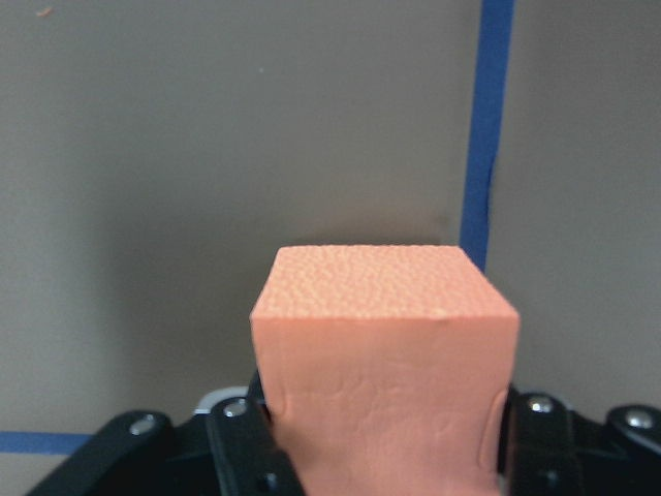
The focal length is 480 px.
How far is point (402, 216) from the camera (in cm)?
16.4
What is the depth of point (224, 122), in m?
0.157
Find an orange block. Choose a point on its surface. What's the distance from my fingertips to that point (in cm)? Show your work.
Where the fingertips would meet: at (373, 363), depth ≈ 15.9 cm
Orange block: at (386, 343), depth ≈ 10.8 cm
Ahead = object depth − fingertip depth = 10.8 − 15.9 = -5.1 cm
Right of the fingertips ≈ -0.1 cm
Down from the fingertips ≈ -1.7 cm
Total distance = √(ahead² + right² + down²) = √((-5.1)² + (-0.1)² + (-1.7)²) = 5.4 cm
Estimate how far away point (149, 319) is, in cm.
17.5
